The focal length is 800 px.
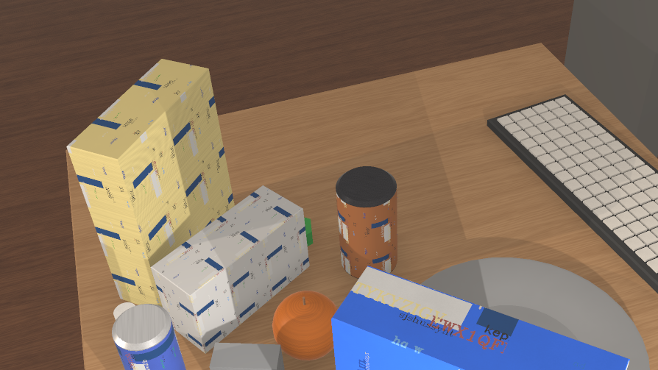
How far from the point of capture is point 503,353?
1.609ft

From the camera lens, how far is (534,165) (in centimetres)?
103.1

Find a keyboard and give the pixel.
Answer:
(591, 176)

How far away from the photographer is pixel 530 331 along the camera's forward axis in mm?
502

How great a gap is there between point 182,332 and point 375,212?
0.809 feet

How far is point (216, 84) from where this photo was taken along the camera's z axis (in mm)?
2915

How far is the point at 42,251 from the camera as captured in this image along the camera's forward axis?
2.313 metres

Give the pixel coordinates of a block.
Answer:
(246, 357)

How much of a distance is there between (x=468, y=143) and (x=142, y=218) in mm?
483

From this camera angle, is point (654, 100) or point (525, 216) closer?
point (525, 216)

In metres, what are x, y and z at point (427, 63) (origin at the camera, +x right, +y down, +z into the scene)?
(0.361, -0.446, 2.932)

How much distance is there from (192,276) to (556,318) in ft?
1.269

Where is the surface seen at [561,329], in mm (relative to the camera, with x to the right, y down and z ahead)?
(246, 153, 842)

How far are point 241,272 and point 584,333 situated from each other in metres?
0.364

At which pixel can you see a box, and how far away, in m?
(153, 173), 0.811 m

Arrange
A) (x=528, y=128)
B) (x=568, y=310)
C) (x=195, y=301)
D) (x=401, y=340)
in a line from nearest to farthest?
(x=401, y=340)
(x=195, y=301)
(x=568, y=310)
(x=528, y=128)

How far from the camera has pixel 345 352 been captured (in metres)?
0.537

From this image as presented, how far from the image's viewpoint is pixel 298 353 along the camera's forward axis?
2.641ft

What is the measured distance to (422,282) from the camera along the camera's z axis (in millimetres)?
910

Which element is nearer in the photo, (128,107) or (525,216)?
(128,107)
